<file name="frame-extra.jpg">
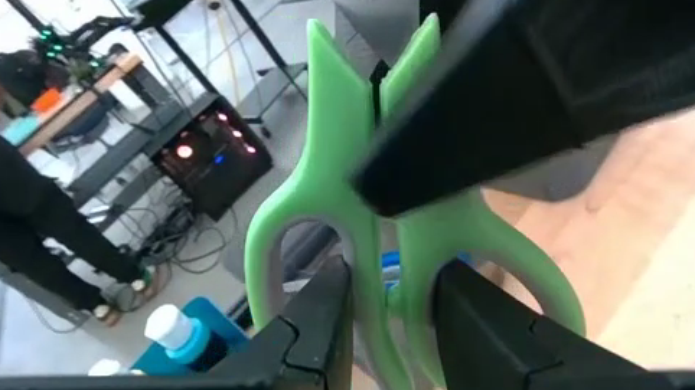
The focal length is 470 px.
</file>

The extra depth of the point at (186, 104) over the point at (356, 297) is 234.7 cm.
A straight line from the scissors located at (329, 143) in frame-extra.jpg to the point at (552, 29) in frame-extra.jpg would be 4.3 cm long.
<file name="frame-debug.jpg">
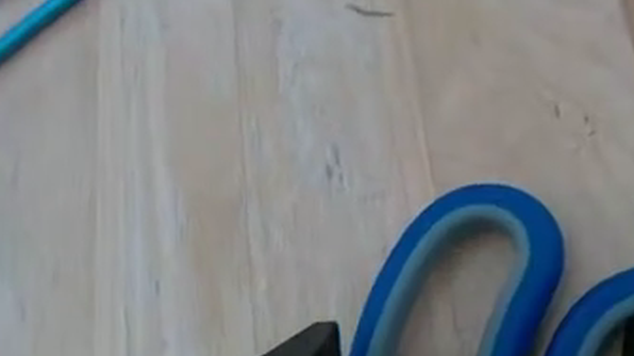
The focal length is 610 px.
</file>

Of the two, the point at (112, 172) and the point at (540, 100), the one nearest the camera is the point at (540, 100).
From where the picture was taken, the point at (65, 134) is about 17.9 cm away.
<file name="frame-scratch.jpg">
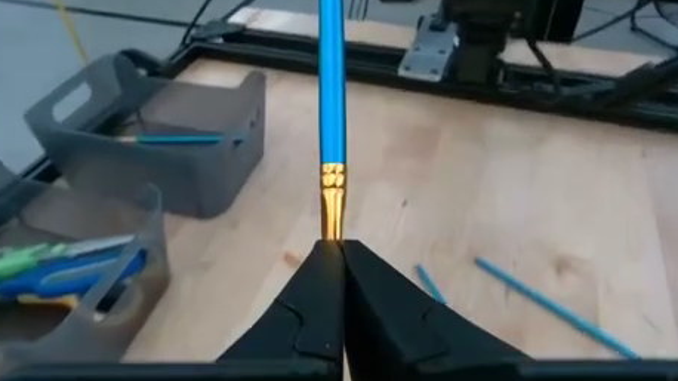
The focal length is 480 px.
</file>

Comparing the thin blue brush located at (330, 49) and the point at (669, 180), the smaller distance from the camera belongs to the thin blue brush located at (330, 49).
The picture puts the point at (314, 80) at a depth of 59.6 cm.
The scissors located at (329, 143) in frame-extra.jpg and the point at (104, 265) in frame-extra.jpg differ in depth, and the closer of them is the scissors located at (329, 143) in frame-extra.jpg.
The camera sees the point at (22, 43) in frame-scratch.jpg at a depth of 258.3 cm.
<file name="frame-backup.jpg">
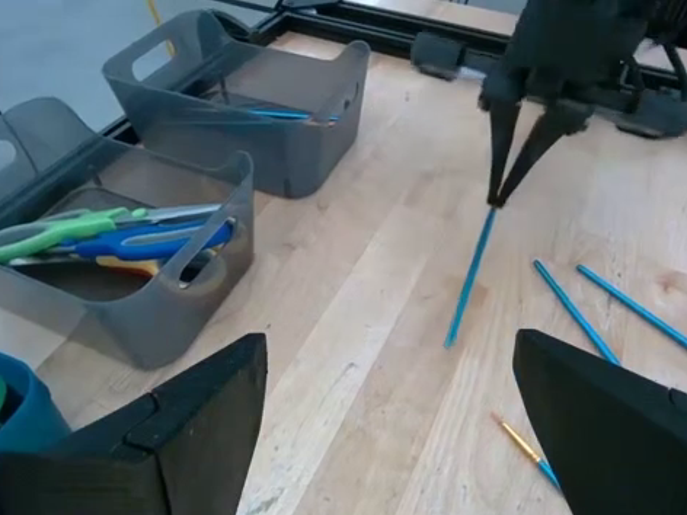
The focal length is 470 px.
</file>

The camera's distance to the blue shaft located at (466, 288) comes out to 33.3 cm.
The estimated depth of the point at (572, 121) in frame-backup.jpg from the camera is 30.2 cm.
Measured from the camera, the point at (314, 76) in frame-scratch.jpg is 60.6 cm away.
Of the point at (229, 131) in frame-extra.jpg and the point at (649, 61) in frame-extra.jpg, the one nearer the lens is the point at (649, 61) in frame-extra.jpg.
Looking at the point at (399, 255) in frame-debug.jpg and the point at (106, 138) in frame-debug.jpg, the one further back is the point at (106, 138) in frame-debug.jpg.
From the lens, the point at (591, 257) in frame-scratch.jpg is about 39.5 cm away.
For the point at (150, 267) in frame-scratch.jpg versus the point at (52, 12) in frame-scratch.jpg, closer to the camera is the point at (150, 267) in frame-scratch.jpg.
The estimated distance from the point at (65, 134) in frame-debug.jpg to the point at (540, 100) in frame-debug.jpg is 12.6 cm.
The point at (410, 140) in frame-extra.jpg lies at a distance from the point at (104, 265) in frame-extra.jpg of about 238.6 cm.
